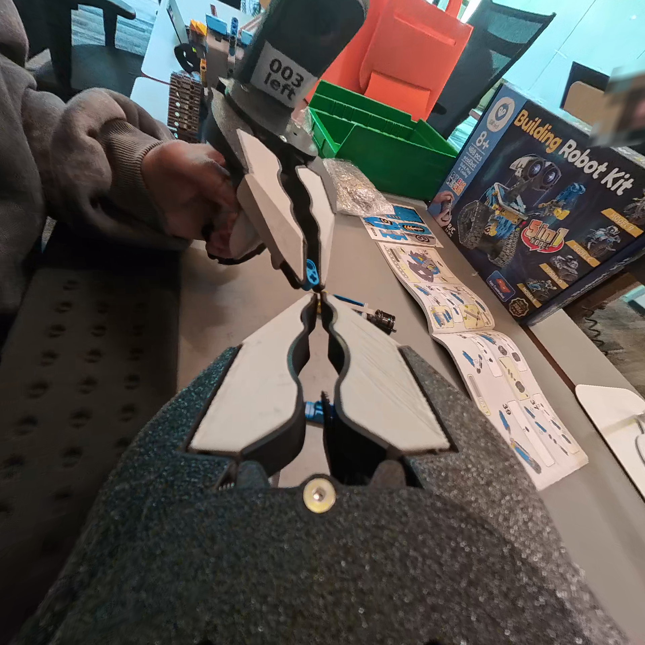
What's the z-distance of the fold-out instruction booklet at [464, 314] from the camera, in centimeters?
38.4 centimeters
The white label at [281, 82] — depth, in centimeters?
19.2 centimeters
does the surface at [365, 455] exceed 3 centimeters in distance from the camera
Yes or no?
yes
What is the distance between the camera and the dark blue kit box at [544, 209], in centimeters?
39.4 centimeters
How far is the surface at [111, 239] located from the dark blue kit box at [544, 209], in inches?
21.2 inches
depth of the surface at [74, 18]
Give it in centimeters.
151.7 centimeters
